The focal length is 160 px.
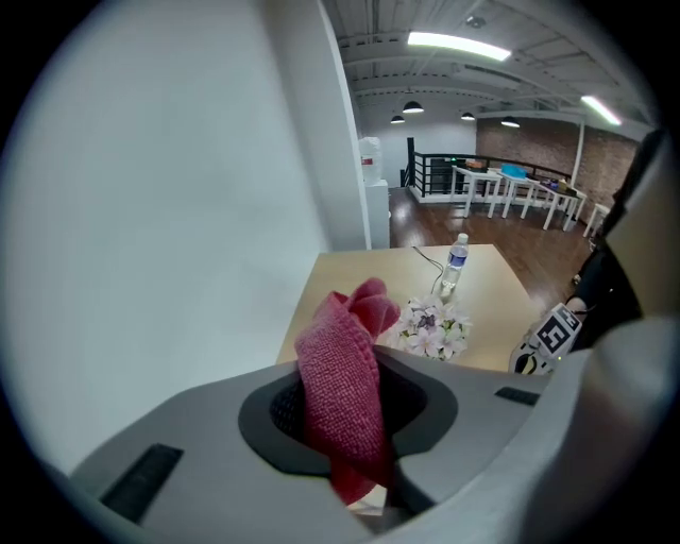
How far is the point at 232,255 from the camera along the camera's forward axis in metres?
0.372

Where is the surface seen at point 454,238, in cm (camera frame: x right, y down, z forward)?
(166.6, -46.0, 204.9)

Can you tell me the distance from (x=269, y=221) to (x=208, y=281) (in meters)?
0.298

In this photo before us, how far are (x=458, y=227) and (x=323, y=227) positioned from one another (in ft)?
7.852

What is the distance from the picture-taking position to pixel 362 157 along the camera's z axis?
1447 millimetres

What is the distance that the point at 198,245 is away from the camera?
27.8 centimetres

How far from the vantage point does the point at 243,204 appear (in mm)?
406

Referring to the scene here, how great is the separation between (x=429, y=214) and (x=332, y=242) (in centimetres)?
245.6

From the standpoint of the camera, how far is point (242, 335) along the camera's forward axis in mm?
384

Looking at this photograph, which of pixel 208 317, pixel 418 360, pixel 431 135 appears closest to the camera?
pixel 418 360

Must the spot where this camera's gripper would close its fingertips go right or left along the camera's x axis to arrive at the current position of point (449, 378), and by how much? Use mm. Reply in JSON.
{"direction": "right", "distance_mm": 40}

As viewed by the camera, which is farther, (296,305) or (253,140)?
(296,305)

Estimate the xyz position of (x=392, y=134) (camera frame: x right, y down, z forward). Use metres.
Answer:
(1.526, -4.022, 3.783)

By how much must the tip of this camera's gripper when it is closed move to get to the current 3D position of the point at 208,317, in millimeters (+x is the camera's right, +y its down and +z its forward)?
(-309, 55, 185)

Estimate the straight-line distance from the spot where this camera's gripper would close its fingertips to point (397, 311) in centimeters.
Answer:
4.1

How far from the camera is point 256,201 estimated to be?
1.504 ft

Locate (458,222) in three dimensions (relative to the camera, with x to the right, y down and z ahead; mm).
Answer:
(2027, -815, 2343)

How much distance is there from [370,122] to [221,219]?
18.176ft

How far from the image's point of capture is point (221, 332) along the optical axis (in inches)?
12.65

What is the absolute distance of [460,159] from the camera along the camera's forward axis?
2520 millimetres

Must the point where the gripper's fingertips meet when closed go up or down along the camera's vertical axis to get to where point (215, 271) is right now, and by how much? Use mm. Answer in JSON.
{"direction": "up", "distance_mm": 49}

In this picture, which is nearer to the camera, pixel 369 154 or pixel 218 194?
pixel 218 194

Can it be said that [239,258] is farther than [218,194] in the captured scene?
Yes

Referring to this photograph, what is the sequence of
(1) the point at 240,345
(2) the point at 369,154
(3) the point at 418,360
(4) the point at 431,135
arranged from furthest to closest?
(4) the point at 431,135
(2) the point at 369,154
(1) the point at 240,345
(3) the point at 418,360

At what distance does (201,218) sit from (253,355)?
0.395m

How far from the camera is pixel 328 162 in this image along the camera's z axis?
87.6cm

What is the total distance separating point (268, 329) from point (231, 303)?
0.577 feet
